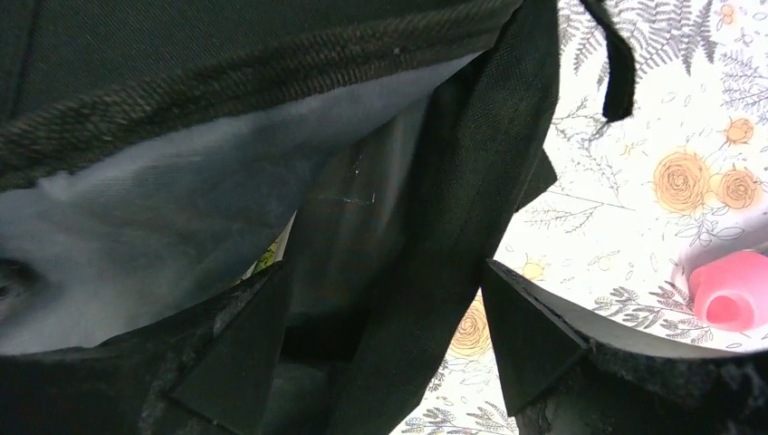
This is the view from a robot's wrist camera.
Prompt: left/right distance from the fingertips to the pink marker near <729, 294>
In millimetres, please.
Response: 197mm to the right

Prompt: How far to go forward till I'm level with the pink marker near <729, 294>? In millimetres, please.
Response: around 29mm

